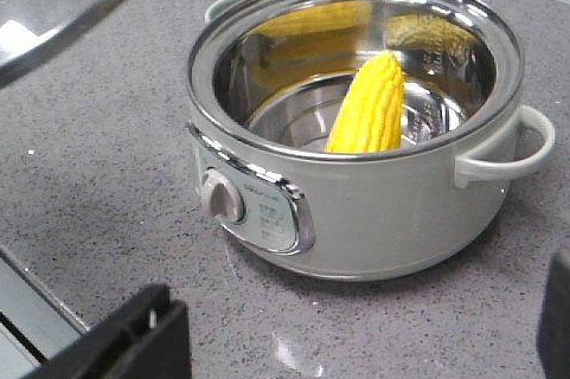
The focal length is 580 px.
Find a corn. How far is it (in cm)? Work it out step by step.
Position in the image: (367, 122)
Endpoints: (343, 100), (402, 105)
Apparent span = sqrt((402 - 343)^2 + (105 - 100)^2) = 59 px
Actual span ≈ 4.6 cm
Depth = focal length * actual span / apparent span = 580 * 4.6 / 59 = 45.2 cm
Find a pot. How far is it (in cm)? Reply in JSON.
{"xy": [277, 56], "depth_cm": 49.5}
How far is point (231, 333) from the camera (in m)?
0.406
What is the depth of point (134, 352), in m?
0.092
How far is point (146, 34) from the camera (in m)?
0.718
